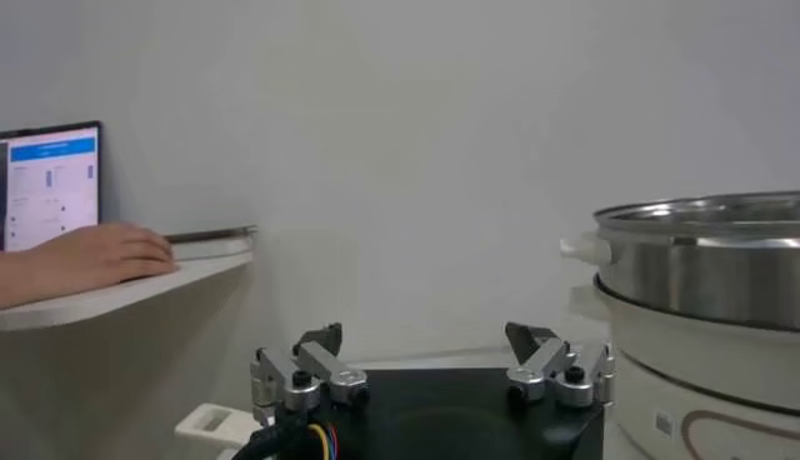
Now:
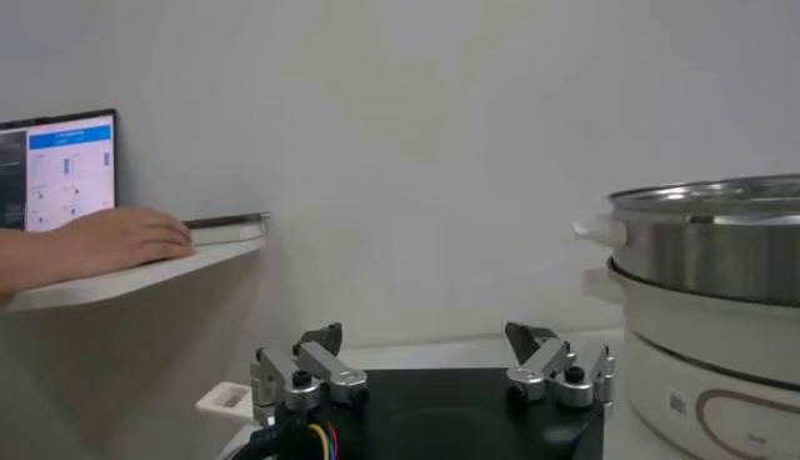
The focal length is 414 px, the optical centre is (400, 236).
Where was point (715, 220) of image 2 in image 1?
[698, 242]
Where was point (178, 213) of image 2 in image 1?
[157, 228]
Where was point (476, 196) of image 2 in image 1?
[465, 211]
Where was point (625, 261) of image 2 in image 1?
[611, 280]
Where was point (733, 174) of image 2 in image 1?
[718, 192]
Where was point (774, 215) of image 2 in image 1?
[755, 238]
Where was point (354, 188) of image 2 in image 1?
[342, 201]
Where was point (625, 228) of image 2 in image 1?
[610, 247]
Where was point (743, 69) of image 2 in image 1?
[724, 87]
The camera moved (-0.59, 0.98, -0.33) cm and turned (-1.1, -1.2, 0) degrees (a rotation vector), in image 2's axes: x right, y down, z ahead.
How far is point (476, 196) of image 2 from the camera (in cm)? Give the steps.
Match in image 1: (465, 211)
Lens distortion: small
Corrected for the turn = (465, 211) rotated by (1.1, 1.2, 0) degrees = (474, 203)
Shift in y = 203 − 196 = 7 px, too small to triangulate
Estimated depth ≈ 67.9 cm
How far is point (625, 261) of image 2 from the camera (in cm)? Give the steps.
Match in image 1: (611, 280)
Lens distortion: small
Corrected for the turn = (611, 280) rotated by (1.1, 1.2, 0) degrees = (622, 272)
Shift in y = 272 − 261 = 11 px
Pixels from centre = 272 − 236 = 36 px
Depth = (focal length × move down − pixels from centre × move ahead) / shift = (414 × 0.98 − 36 × (-0.33)) / 11 = (405.72 − (-11.88)) / 11 = 417.6 / 11 = 38.0 cm
